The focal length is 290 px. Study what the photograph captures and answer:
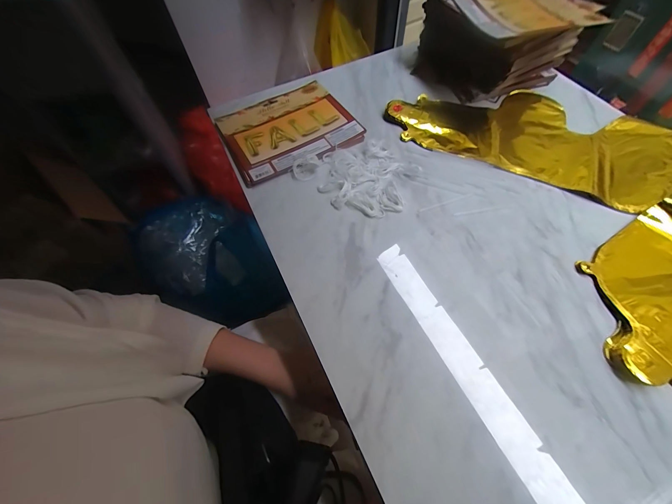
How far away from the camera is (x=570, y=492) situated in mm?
240

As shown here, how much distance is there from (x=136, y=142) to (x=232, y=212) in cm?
42.3

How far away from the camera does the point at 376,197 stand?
39.8cm

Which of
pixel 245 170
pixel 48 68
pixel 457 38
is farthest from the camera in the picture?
pixel 48 68

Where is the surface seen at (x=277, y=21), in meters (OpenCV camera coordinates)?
(-0.175, -0.689, 0.860)

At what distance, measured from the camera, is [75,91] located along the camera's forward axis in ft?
2.719

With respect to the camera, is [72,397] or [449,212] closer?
[72,397]

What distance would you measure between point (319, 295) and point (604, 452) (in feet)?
0.970

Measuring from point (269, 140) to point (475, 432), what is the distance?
455mm

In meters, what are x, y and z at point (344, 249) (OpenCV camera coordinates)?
(0.011, -0.003, 0.364)

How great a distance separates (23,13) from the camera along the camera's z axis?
0.710 metres

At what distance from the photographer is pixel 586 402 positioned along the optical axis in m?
0.272

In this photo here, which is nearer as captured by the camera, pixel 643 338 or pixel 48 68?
pixel 643 338

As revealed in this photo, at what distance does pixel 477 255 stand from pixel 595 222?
0.535 ft

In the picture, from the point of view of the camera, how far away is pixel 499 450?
0.838ft

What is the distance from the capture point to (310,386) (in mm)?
407

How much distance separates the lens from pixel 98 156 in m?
0.936

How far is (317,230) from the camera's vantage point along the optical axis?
0.379 metres

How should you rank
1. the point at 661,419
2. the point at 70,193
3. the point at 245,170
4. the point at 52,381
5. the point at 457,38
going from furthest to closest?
the point at 70,193 > the point at 457,38 > the point at 245,170 > the point at 661,419 > the point at 52,381

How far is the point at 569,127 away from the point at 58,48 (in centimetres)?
119.6

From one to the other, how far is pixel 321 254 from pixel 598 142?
449 millimetres

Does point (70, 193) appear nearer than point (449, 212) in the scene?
No

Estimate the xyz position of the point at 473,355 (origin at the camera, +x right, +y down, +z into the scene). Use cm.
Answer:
(14.2, 10.7, 29.7)
